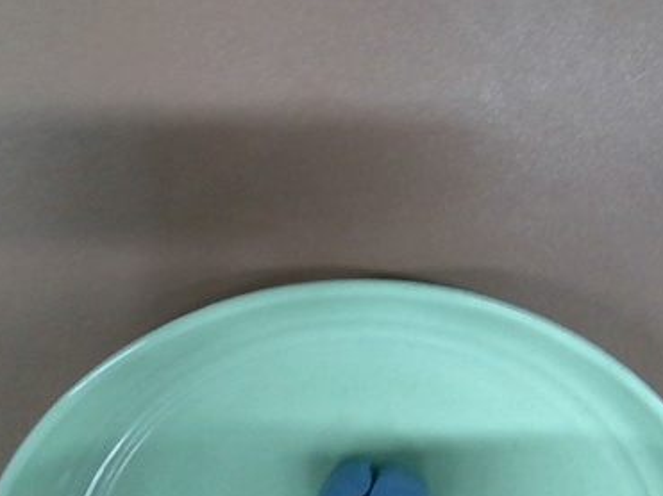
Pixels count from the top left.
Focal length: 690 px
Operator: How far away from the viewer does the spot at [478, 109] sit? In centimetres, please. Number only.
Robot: 17.0
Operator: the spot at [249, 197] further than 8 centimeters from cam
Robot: Yes.
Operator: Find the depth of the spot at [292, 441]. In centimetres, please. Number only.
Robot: 18.2
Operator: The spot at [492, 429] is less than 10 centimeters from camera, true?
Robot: No.
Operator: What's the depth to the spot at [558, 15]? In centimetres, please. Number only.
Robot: 16.6
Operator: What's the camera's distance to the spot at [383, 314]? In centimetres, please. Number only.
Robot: 16.6
